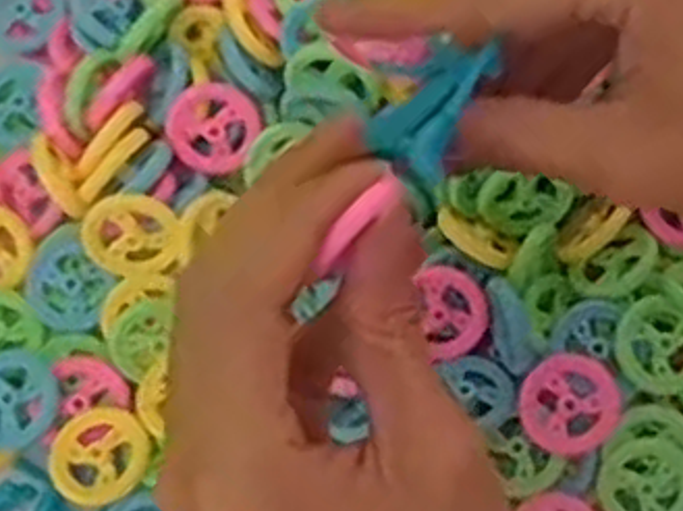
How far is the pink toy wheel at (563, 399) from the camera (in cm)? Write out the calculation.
Endpoints: (569, 352), (569, 458)
True span ~ 3.2 cm
Span in the image = 458 - 352 = 106 px
Focal length ~ 1190 px
Distance = focal length * true span / span in the image = 1190 * 3.2 / 106 = 35.9 cm
